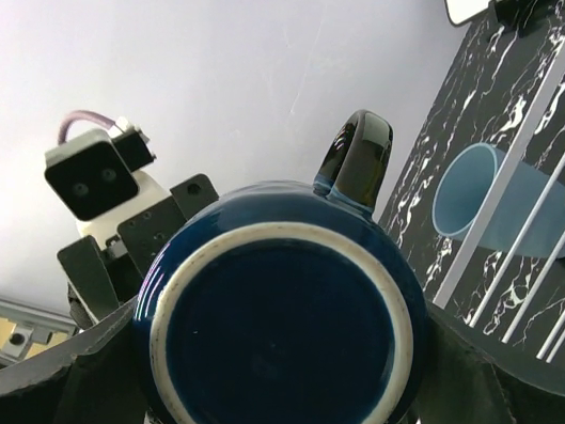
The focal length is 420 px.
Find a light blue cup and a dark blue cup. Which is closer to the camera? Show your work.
Light blue cup: at (465, 184), depth ≈ 36.6 cm
Dark blue cup: at (280, 315), depth ≈ 10.5 cm
Compare the depths: 10.5 < 36.6
Closer: dark blue cup
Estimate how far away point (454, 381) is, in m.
0.10
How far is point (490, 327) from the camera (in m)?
0.40
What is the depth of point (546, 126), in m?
0.41
